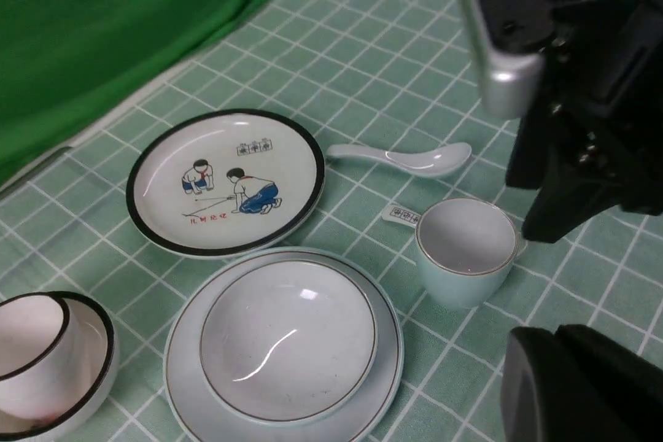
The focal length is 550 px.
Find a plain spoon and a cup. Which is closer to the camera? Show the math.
Plain spoon: at (434, 163), depth ≈ 53.6 cm
Cup: at (469, 241), depth ≈ 44.2 cm
Depths: 44.2 < 53.6
Closer to the camera: cup
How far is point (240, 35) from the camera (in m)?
0.708
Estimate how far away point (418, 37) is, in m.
0.686
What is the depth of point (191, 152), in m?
0.573
